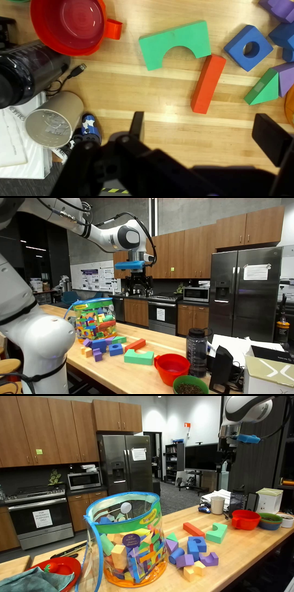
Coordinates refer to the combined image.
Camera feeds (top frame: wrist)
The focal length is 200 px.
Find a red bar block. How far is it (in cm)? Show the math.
Position in the image: (208, 84)
Endpoints: (195, 112), (217, 55)
Size in pixels = √((217 − 195)² + (112 − 55)²) = 61 px
Real size ≈ 15.1 cm
Distance = focal length × real size / size in pixels = 200 × 15.1 / 61 = 49.5 cm
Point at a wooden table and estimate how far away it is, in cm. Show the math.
Position in the image: (110, 86)
Endpoints: (64, 86), (252, 86)
Size in pixels = 252 − 64 = 188 px
Real size ≈ 48.5 cm
Distance = focal length × real size / size in pixels = 200 × 48.5 / 188 = 51.6 cm
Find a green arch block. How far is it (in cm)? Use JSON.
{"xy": [176, 40], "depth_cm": 43.5}
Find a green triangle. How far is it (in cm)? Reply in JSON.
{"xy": [265, 88], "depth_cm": 49.7}
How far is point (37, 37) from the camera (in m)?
0.450
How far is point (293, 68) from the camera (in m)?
0.479
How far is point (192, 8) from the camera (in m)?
0.444
